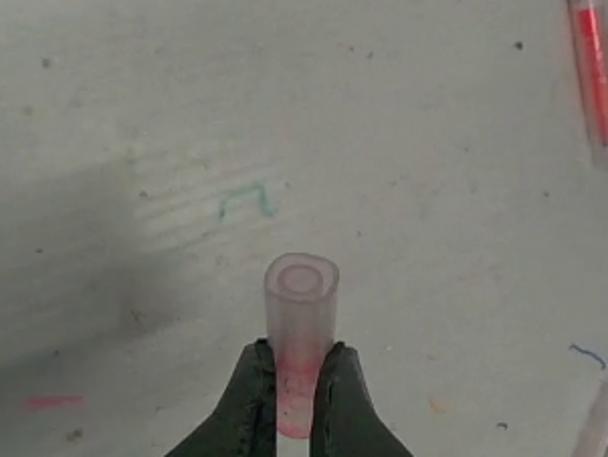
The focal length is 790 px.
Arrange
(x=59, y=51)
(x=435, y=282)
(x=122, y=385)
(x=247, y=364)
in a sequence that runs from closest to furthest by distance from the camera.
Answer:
(x=247, y=364), (x=59, y=51), (x=122, y=385), (x=435, y=282)

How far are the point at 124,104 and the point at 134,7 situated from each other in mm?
20

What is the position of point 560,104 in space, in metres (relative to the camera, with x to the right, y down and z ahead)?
(0.080, -0.039, 0.239)

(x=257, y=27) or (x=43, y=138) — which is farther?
(x=257, y=27)

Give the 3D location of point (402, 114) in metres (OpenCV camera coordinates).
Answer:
(0.026, -0.030, 0.208)

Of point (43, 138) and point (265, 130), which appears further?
point (265, 130)

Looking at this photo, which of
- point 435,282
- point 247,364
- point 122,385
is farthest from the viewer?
point 435,282

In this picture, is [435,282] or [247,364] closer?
[247,364]

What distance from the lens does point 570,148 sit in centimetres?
24.6

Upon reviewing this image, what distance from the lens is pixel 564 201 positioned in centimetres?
24.9

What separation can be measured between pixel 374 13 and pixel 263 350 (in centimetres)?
9.8

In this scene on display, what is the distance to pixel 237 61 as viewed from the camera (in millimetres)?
179

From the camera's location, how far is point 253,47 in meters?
0.181

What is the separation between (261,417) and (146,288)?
0.257 feet

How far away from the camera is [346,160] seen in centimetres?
20.1

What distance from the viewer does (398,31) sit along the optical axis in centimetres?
20.2

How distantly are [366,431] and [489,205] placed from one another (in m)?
0.143

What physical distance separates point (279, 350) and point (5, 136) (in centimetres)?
6.9

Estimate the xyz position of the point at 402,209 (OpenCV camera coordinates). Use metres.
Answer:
(0.027, -0.005, 0.214)

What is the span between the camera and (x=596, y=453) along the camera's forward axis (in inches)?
11.28

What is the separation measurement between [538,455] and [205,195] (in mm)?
160

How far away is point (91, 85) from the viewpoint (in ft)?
0.537

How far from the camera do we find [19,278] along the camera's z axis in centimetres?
16.3
